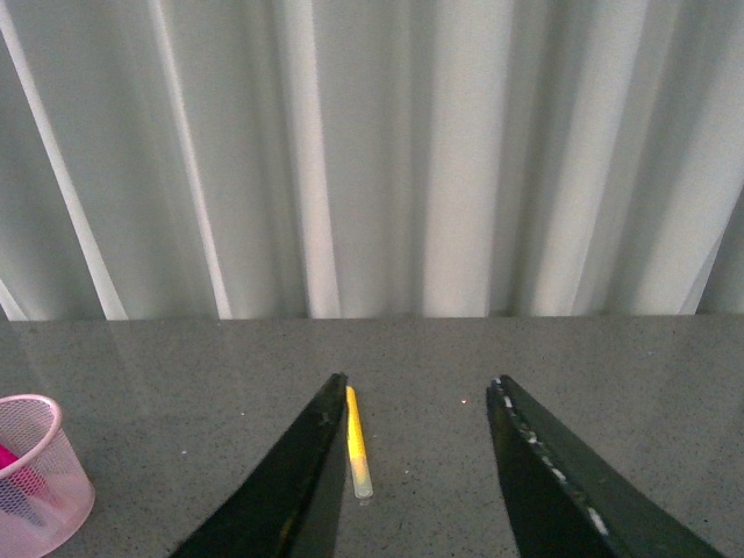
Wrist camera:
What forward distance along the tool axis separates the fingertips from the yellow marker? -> Estimated 22.1 centimeters.
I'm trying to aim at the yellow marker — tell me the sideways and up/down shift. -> Jog 2.3 centimeters left and 28.7 centimeters down.
